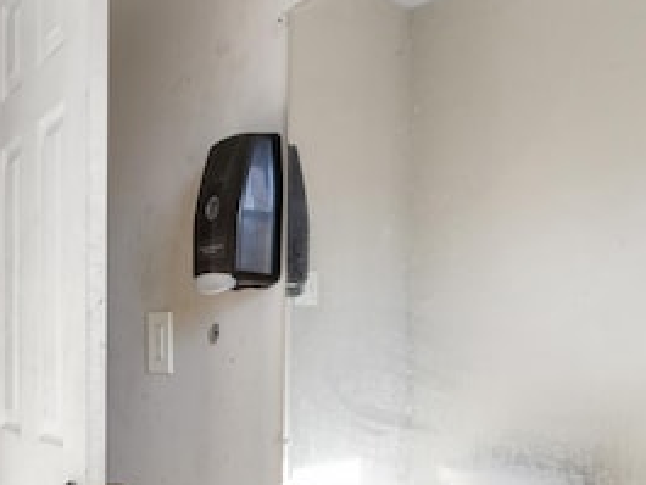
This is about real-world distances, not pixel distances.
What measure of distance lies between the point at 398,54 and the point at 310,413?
584mm

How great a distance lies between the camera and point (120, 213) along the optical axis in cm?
170

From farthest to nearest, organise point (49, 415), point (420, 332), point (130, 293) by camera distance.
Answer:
point (130, 293), point (49, 415), point (420, 332)

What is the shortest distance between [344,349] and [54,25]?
32.7 inches

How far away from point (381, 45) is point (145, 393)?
860 millimetres

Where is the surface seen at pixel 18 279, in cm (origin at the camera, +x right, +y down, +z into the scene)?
(-65, 8, 151)

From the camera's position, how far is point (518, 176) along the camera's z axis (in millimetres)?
1066

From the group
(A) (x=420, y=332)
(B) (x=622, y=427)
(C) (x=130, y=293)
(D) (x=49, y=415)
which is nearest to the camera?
(B) (x=622, y=427)

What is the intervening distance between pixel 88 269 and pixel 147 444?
1.64 feet

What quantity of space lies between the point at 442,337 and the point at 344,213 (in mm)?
271

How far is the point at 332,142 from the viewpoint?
127 centimetres

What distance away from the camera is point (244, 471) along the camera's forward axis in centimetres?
130

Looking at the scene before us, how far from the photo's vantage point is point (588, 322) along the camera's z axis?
0.97m

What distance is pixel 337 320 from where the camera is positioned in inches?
48.6

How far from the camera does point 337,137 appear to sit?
127 cm

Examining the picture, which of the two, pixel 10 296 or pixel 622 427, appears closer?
pixel 622 427

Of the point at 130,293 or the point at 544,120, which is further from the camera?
the point at 130,293

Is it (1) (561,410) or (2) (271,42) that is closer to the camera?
(1) (561,410)

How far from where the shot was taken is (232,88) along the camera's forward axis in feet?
4.65

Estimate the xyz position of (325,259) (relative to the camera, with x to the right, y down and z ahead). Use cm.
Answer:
(0, 3, 125)

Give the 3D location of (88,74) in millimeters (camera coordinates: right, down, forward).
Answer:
(-401, -284, 1264)

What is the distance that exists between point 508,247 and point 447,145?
0.61 feet

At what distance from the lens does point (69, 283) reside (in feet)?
4.15
